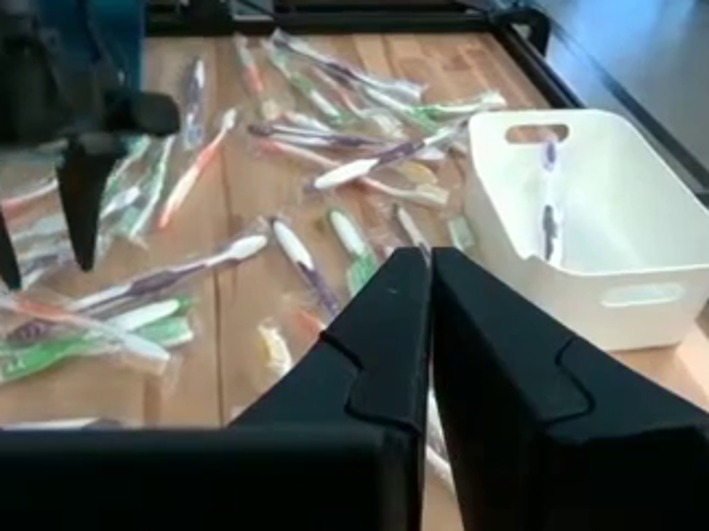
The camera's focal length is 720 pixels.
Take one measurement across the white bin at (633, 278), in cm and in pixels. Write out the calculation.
Real size ≈ 20.8 cm
Edge pixels: (470, 133), (705, 301)
Size in pixels = √((705 − 470)² + (301 − 133)²) = 289 px
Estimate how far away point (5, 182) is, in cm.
57.8
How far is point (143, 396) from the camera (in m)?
0.421
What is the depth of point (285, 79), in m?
0.754
